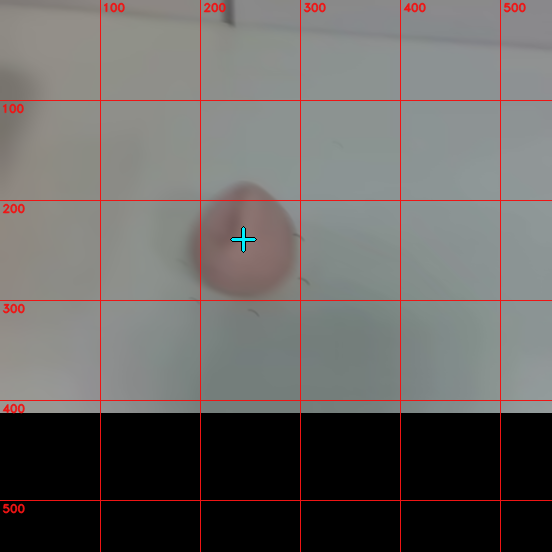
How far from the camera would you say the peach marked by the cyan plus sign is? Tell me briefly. Somewhere near 0.479m.
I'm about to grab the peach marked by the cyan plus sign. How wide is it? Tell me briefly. Approximately 0.064m.
